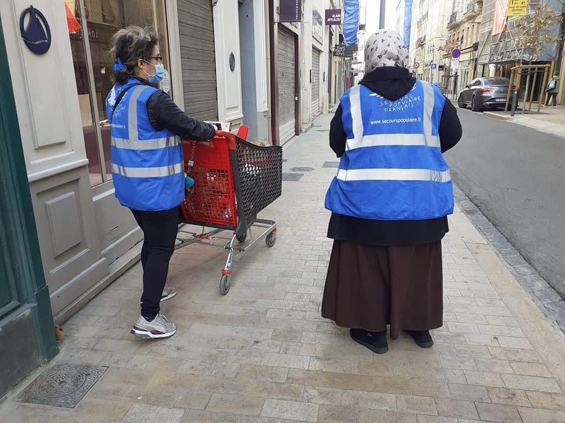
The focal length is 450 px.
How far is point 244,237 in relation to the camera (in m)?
4.80

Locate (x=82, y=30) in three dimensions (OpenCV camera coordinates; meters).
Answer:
(-1.78, -1.61, 4.03)

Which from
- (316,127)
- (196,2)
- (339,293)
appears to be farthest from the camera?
(316,127)

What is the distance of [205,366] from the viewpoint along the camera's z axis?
113 inches

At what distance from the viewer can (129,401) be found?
2.57m

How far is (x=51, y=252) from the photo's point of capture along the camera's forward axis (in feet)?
10.8

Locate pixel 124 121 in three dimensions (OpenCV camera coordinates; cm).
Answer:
(-99, -56, 283)

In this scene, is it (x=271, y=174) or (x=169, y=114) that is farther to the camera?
(x=271, y=174)

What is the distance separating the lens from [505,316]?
11.4ft

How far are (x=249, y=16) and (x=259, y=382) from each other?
26.7 ft

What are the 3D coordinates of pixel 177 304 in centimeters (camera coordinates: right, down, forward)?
(-86, 76, 371)

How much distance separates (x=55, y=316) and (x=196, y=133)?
171cm

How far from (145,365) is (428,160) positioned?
2163mm

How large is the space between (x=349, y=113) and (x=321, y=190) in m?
4.96

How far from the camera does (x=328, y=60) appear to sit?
28.5m

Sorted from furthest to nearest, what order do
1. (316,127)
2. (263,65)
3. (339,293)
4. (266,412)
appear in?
(316,127), (263,65), (339,293), (266,412)

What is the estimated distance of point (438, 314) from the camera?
302 cm

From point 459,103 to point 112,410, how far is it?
28.2 m

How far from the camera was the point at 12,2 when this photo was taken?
283 centimetres

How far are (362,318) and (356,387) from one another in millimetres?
484

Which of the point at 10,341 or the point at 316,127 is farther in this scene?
the point at 316,127

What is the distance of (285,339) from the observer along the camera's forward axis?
3.18 metres

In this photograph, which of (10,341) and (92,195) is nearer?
(10,341)
